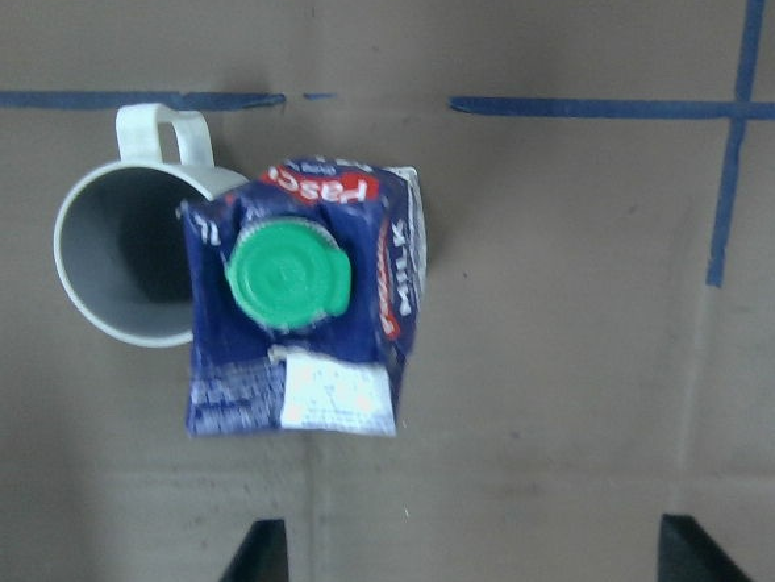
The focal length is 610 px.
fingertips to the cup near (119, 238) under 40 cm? yes
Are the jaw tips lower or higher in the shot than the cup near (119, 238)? lower
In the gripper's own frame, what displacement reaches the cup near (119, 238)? left: 16.9 cm / up: 8.0 cm / forward: 15.8 cm
